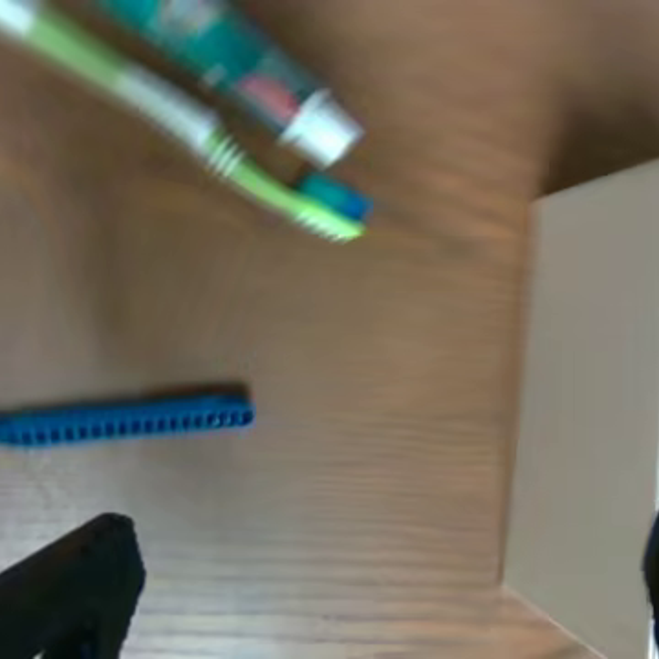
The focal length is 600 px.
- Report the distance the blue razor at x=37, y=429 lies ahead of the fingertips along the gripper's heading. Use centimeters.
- 10.3 cm
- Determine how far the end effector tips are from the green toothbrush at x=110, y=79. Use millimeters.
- 205 mm
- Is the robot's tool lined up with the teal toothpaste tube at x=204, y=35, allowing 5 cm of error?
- no
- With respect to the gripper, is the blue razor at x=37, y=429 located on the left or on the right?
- left
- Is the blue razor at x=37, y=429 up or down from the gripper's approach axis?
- down
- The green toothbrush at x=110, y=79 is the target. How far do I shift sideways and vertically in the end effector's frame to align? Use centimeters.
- left: 10.0 cm, up: 6.0 cm
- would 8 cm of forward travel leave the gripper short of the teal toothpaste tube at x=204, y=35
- yes
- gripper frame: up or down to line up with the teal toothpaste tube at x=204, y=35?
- up
